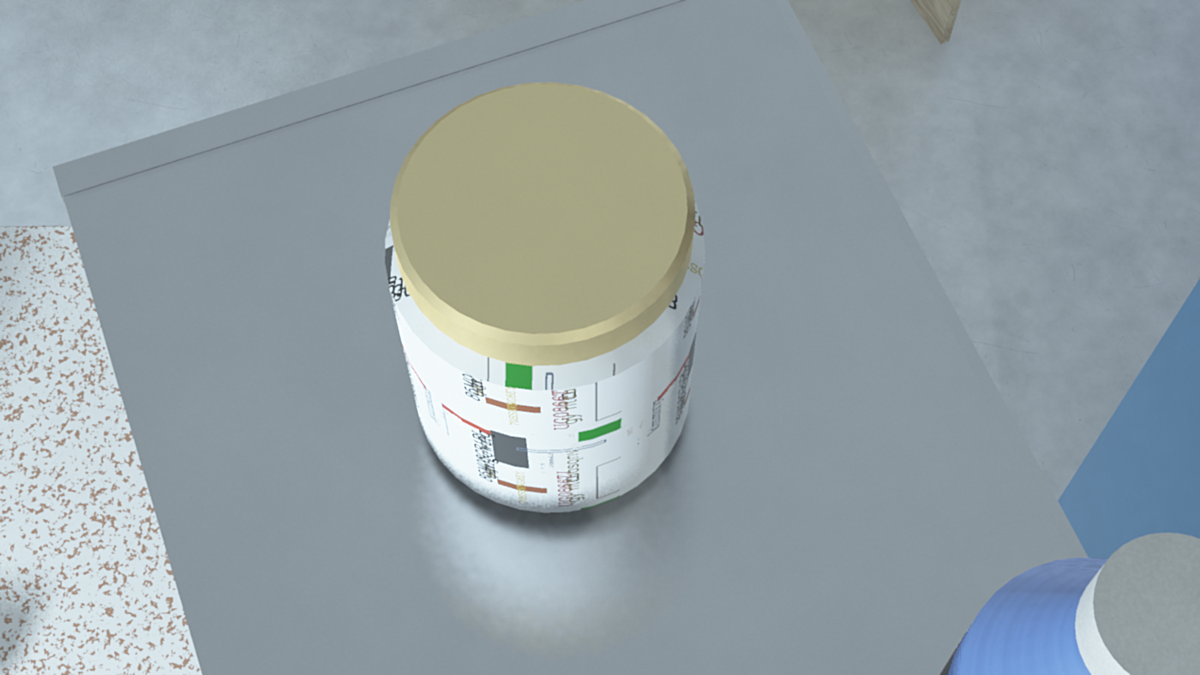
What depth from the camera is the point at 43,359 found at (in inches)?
50.83

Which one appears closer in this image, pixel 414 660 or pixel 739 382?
pixel 414 660

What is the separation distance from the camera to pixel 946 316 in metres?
0.53

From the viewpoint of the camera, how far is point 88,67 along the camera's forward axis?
2.42m

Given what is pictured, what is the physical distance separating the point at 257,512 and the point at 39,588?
0.78 metres

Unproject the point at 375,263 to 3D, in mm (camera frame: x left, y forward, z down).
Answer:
(69, 537, -23)

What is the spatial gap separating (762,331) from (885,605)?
0.09 metres

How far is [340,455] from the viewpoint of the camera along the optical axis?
1.669 feet

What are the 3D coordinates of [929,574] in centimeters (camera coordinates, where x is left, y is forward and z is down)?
(-9.3, 49.2, 6.7)

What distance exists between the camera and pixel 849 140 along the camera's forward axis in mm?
557

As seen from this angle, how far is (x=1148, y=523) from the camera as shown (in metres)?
1.58

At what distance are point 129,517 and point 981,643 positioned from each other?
0.97m

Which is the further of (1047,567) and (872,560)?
(872,560)

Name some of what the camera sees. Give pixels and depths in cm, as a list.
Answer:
- jar (547,293): 41.0 cm

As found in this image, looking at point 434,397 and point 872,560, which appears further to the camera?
point 872,560

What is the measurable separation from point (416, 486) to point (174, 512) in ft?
0.23

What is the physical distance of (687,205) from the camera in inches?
16.56

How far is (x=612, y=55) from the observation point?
572 mm
